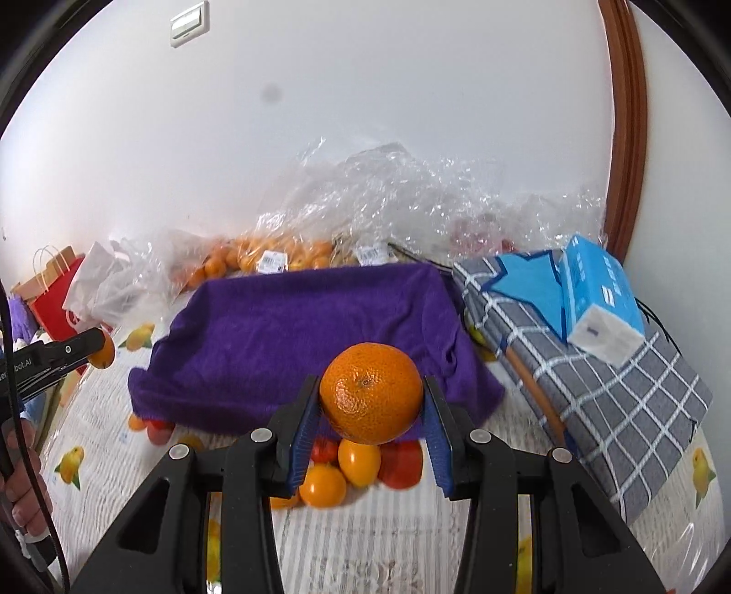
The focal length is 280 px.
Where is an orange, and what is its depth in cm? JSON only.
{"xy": [371, 390], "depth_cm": 9.9}
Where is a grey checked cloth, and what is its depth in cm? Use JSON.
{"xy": [590, 392], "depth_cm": 17.8}
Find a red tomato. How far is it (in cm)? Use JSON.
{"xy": [402, 460], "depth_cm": 19.8}
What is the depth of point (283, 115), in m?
0.368
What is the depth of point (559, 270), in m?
0.322
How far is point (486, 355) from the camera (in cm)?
27.6
